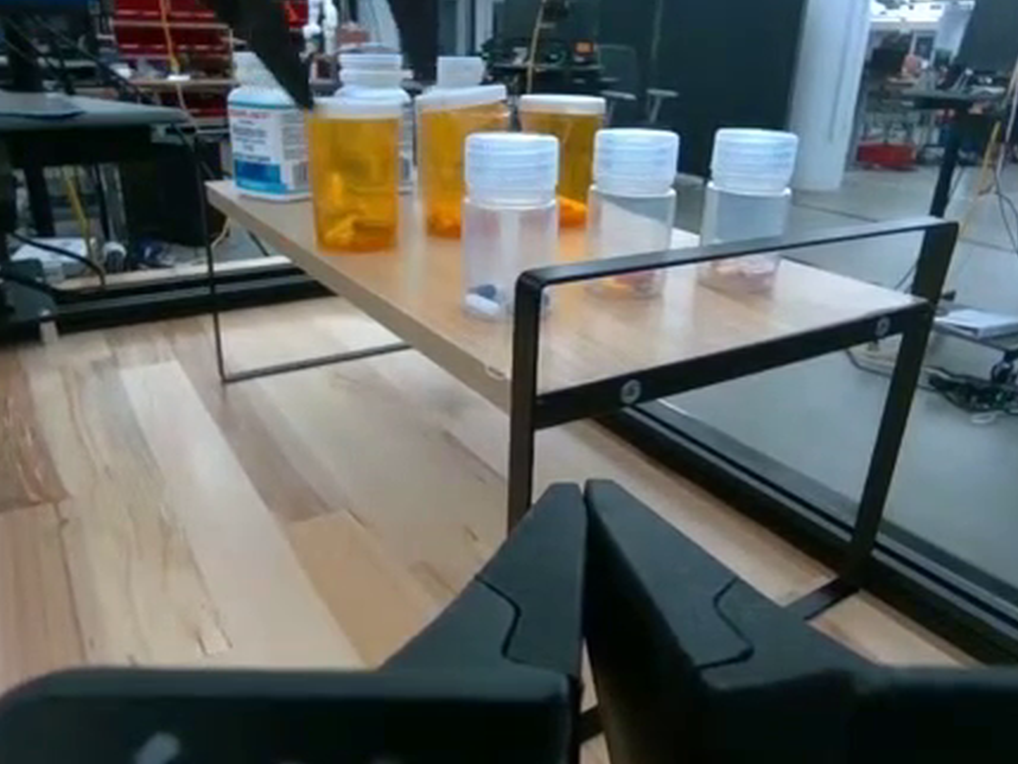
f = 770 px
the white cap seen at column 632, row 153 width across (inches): 1.3
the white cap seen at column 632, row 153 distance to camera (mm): 292
